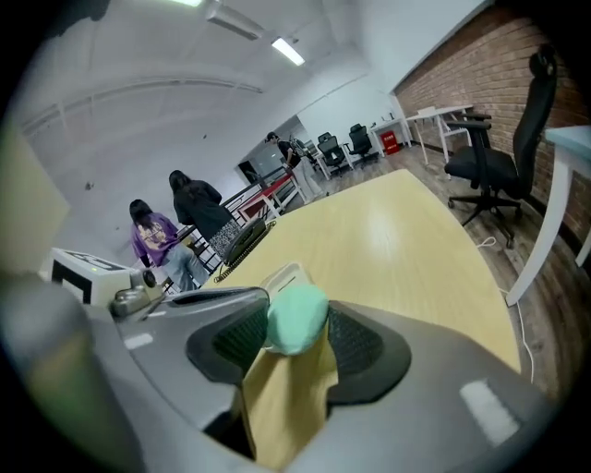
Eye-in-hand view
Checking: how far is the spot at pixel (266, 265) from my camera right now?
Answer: The camera is 11 inches from the spot at pixel (266, 265).
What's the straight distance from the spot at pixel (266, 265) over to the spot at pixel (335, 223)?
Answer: Just about 7 inches.
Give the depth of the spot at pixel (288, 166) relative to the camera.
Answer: I'd say 113 inches.
